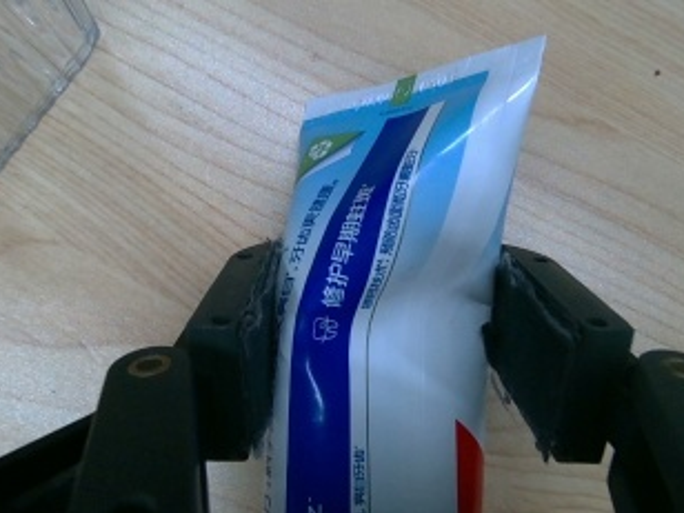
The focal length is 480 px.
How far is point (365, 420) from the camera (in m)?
0.084
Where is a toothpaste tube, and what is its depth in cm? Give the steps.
Location: (409, 143)
Opposite edges: (282, 268), (489, 296)
Size in pixels = √((489 - 282)² + (296 - 268)²) = 209 px
True size ≈ 3.7 cm
Depth = focal length × true size / size in pixels = 480 × 3.7 / 209 = 8.5 cm
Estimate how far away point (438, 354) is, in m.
0.092
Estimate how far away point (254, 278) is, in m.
0.081
